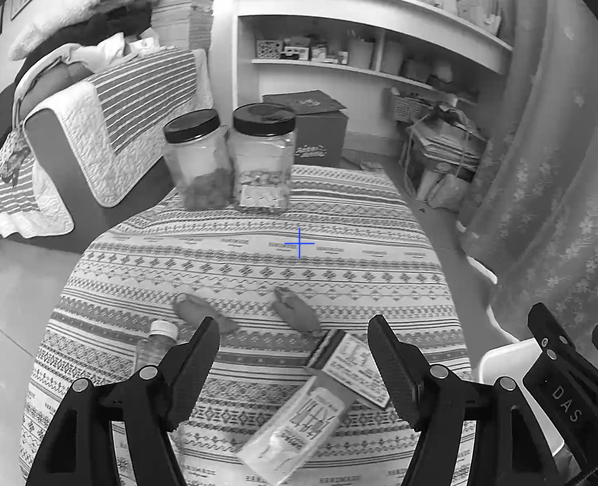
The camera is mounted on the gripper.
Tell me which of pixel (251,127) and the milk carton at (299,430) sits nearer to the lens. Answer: milk carton at (299,430)
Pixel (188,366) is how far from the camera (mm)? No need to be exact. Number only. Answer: 76
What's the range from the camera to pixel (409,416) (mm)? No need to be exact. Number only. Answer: 62
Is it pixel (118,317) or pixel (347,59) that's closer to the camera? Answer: pixel (118,317)
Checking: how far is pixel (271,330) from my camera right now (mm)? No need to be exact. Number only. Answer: 292
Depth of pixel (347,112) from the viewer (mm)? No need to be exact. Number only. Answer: 1113
